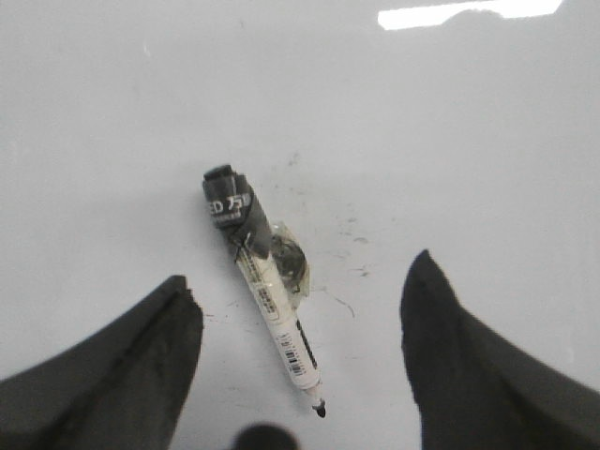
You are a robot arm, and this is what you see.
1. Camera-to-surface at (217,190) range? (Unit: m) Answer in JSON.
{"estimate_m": 0.19}
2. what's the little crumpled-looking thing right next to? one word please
marker
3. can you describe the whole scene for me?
a white marker with a black cap lies at an angle on a pale grey surface, with a small dark, partly see-through thing beside it. two blurry dark gripper fingers come in from the bottom corners. there's a bright glare near the top right and some small dark marks on the surface.
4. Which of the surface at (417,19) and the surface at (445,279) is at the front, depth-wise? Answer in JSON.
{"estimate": "surface at (445,279)"}
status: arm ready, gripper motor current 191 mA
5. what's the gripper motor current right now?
191 mA
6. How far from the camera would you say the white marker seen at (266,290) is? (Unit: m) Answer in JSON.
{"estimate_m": 0.21}
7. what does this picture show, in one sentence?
a black-capped white marker lying on a light grey surface between two dark gripper fingers, with a small dark shiny thing next to it.
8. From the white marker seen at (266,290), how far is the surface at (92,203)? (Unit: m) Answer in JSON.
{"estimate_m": 0.10}
